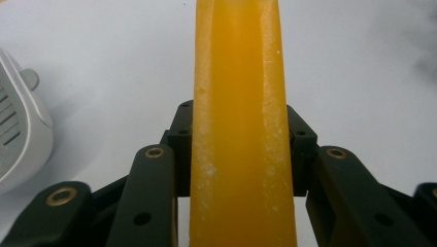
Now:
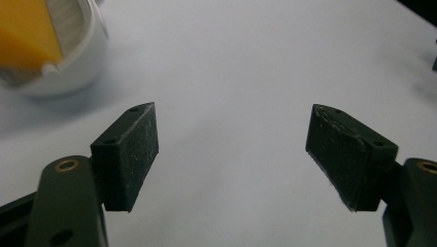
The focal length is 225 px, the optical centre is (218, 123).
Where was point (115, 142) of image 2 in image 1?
on the gripper
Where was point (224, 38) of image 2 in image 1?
[177, 57]
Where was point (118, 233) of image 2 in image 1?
out of view
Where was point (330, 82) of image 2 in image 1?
[309, 84]
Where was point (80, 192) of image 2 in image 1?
on the gripper
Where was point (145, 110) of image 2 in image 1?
on the gripper
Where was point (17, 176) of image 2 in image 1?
out of view
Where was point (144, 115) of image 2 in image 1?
on the gripper
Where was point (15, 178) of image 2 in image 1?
out of view
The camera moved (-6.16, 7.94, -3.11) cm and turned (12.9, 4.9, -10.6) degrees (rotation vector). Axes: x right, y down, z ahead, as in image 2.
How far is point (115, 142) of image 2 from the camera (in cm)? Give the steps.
In image 1: it moves with the camera, so can't triangulate
Depth ≈ 7.3 cm
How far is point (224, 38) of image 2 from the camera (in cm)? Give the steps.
In image 1: (177, 57)
Lens distortion: small
Without the rotation = (177, 57) rotated by (-12.9, -4.9, 10.6) degrees = (167, 101)
Parallax in y = 101 - 38 = 63 px
Pixels from centre = 101 - 123 = -22 px
Depth = (focal length · move down - pixels from centre · move ahead) / parallax = (225 · 7.94 - (-22) · (-3.11)) / 63 = (1786.5 - 68.42) / 63 = 1718.08 / 63 = 27.3 cm
